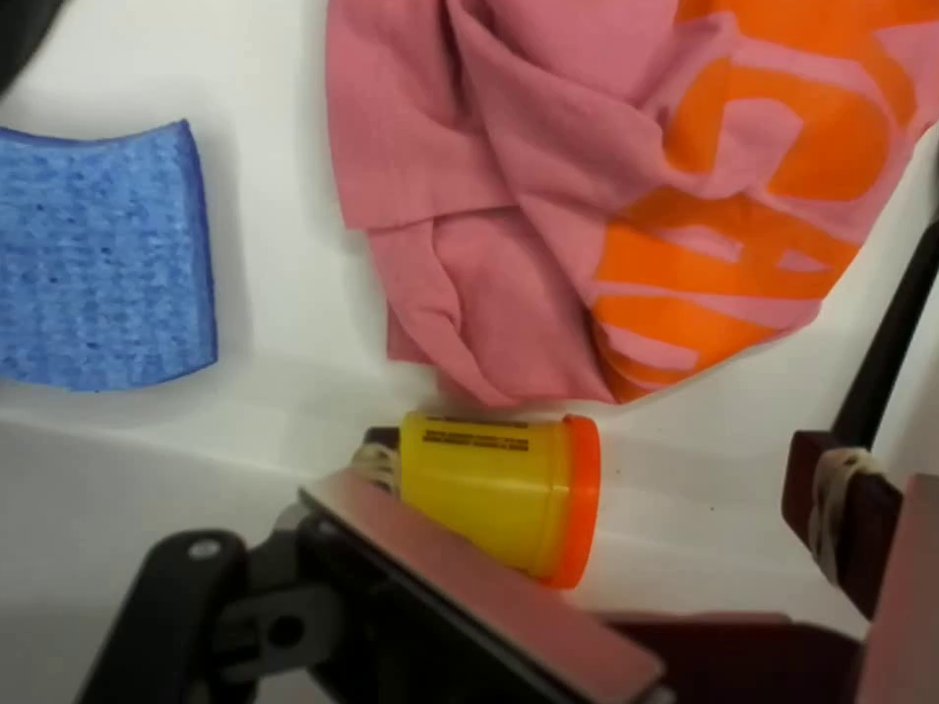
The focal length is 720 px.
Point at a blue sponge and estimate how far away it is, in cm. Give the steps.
Pixel: (14, 252)
Endpoints: (4, 375), (31, 135)
Span in pixels = sqrt((31 - 4)^2 + (375 - 135)^2) = 242 px
Physical span: about 5.9 cm
Distance from the camera = focal length * physical span / span in pixels = 720 * 5.9 / 242 = 17.6 cm
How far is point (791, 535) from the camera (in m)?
0.263
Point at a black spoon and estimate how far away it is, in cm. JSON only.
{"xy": [900, 303], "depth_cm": 24.3}
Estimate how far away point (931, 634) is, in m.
0.083
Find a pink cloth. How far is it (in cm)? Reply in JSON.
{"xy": [496, 202], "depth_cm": 18.9}
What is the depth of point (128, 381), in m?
0.186
